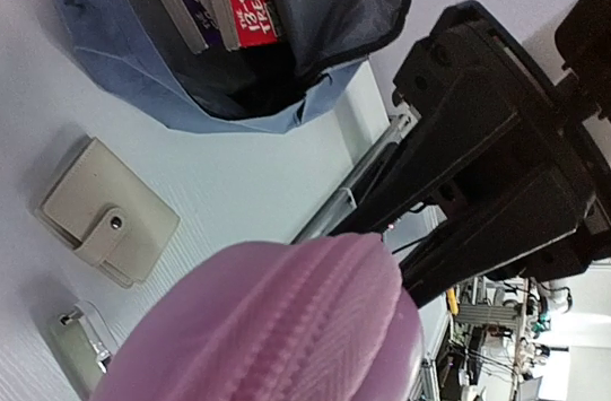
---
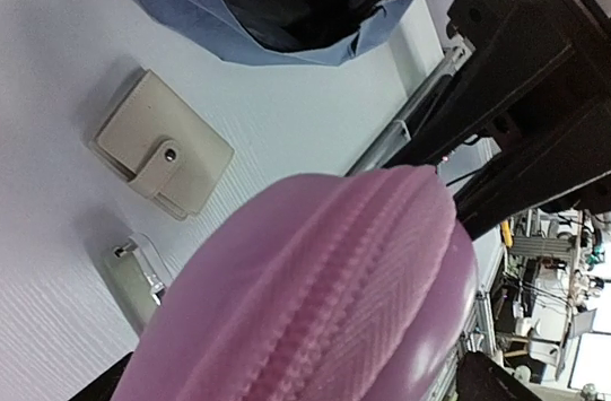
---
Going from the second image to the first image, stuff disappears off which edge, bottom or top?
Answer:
bottom
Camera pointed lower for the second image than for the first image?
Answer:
yes
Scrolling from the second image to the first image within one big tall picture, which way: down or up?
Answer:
up
